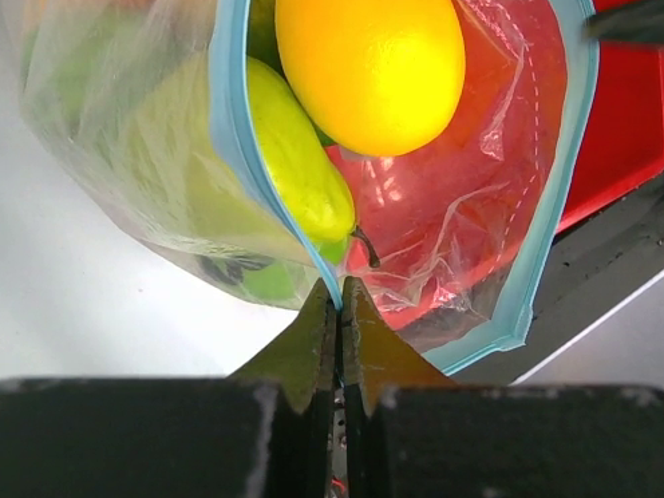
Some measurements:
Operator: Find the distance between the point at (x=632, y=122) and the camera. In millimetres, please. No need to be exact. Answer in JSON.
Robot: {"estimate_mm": 412}
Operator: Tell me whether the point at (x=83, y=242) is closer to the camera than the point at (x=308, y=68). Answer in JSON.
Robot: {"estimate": false}
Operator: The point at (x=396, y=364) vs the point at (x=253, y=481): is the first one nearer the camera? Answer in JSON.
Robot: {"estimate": false}
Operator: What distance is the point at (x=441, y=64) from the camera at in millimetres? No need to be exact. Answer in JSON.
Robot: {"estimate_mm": 167}
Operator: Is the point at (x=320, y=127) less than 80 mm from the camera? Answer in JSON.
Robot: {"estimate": false}
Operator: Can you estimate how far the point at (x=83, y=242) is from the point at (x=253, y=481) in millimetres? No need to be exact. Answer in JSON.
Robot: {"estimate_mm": 329}
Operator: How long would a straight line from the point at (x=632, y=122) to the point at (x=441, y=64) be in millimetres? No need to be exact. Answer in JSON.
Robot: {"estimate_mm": 326}
